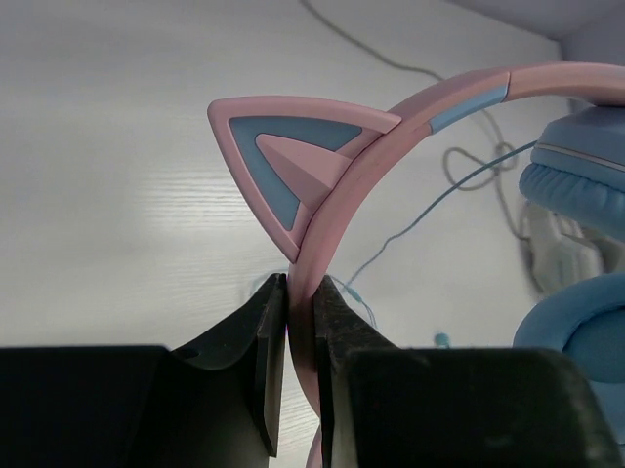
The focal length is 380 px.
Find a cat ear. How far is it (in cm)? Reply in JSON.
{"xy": [287, 148], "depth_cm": 10.6}
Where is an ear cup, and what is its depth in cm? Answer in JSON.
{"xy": [573, 177], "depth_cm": 12.2}
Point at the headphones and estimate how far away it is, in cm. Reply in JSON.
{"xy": [307, 158], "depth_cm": 10.7}
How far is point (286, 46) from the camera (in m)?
0.452
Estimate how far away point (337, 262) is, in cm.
44.9
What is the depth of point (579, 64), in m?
0.107
